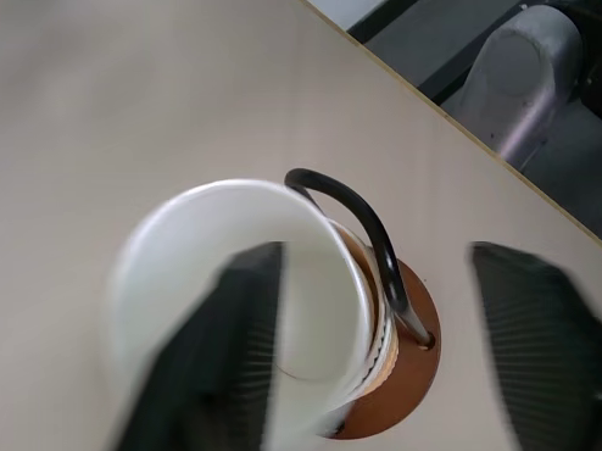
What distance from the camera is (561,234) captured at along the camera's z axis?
0.819 ft

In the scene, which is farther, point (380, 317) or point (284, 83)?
point (284, 83)

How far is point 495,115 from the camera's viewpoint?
43.8 cm

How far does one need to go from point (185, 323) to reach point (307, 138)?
0.823 feet

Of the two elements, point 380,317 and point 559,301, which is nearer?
point 559,301

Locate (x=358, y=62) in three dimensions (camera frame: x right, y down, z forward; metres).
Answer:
(0.039, -0.110, 0.322)

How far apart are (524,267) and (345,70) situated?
0.266 m

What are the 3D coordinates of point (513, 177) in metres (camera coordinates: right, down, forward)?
(0.121, -0.027, 0.267)

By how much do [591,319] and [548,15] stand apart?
42.3cm

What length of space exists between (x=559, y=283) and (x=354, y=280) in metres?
0.081

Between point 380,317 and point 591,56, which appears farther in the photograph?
point 591,56

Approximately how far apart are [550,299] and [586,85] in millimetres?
449

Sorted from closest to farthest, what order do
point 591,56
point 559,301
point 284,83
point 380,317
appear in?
point 559,301, point 380,317, point 284,83, point 591,56

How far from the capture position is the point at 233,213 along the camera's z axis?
0.542 feet

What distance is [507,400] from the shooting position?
87 mm

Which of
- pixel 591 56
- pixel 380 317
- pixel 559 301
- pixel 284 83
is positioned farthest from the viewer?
pixel 591 56

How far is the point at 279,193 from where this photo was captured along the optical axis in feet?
0.518

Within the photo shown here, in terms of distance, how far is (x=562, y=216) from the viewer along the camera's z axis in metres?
0.252

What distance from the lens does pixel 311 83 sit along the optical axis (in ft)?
1.073

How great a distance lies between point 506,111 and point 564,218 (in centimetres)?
20.9

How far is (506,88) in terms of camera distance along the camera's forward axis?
421 millimetres

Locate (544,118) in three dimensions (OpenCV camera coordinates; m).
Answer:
(0.217, -0.095, 0.416)

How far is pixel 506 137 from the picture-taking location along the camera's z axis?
43.9 cm
